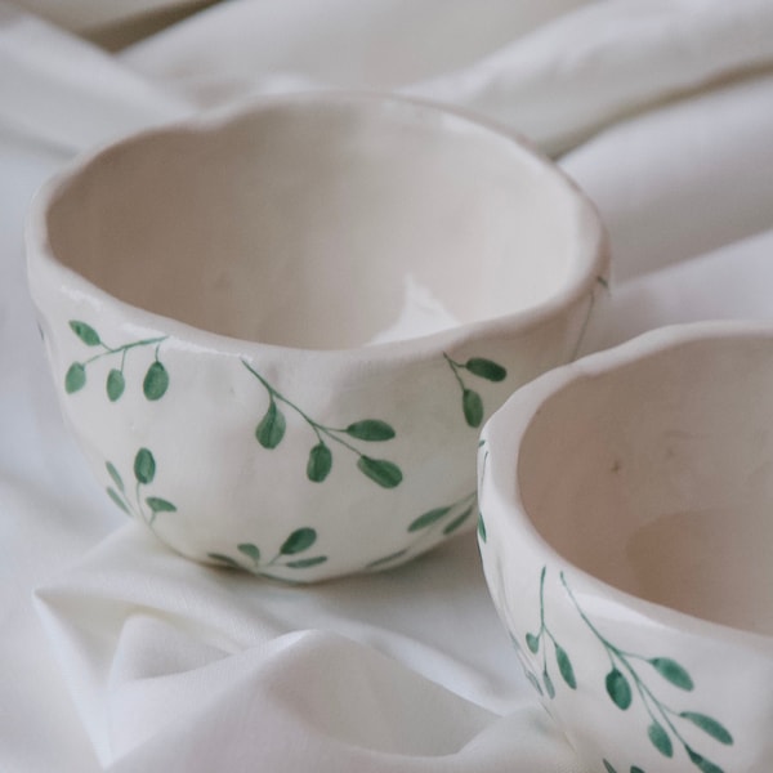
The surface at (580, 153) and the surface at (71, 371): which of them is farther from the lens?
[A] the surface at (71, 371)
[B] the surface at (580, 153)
[B]
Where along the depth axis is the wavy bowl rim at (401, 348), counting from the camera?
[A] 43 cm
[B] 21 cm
[A]
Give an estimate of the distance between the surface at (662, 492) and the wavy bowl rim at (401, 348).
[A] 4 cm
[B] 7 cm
[B]
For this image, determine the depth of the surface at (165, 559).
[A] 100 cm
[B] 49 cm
[B]
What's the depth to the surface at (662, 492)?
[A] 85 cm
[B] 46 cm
[B]
